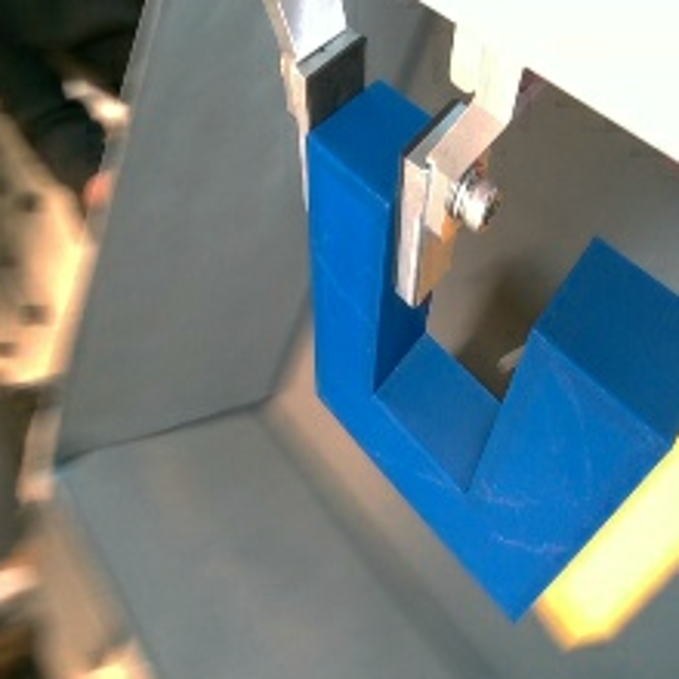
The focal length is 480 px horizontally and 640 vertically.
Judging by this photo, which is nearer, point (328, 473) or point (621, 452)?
point (621, 452)

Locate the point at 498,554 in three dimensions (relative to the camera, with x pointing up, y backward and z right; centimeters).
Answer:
(-5.5, -16.4, 5.4)

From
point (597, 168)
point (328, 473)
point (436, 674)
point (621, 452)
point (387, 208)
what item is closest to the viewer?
point (621, 452)

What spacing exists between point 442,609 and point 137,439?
0.34 m

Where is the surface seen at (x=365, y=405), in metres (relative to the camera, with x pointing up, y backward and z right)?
(-0.019, -0.183, 0.010)

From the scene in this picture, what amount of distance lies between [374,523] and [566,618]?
183 millimetres

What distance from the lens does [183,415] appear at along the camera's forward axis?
20.87 inches

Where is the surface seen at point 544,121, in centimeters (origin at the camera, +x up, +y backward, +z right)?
(13.3, -38.3, 16.7)

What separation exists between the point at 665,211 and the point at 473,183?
1.032 feet

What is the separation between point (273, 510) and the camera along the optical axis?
1.644ft

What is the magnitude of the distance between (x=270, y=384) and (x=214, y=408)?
2.64 inches

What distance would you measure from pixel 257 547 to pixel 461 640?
204mm

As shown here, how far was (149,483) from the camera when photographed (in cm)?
51.4

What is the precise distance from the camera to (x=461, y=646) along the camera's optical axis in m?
0.43

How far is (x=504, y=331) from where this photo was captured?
15.74 inches

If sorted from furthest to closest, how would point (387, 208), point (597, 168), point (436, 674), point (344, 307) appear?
point (436, 674)
point (597, 168)
point (344, 307)
point (387, 208)

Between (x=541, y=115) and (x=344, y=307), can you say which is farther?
(x=541, y=115)

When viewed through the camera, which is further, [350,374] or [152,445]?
[152,445]

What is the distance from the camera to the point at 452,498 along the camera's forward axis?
0.17m

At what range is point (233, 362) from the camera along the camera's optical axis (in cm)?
51.2

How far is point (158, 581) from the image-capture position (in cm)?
47.2

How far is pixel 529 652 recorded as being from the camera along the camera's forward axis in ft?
1.31
